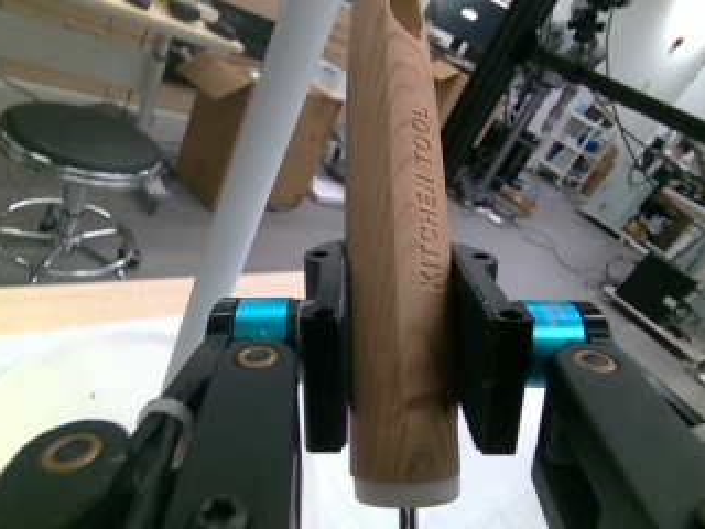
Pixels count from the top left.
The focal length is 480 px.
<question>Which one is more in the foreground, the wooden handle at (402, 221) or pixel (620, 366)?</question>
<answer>pixel (620, 366)</answer>
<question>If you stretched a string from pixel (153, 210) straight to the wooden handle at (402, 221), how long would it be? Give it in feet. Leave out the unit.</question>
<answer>6</answer>
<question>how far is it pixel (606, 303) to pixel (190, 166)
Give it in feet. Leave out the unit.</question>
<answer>9</answer>
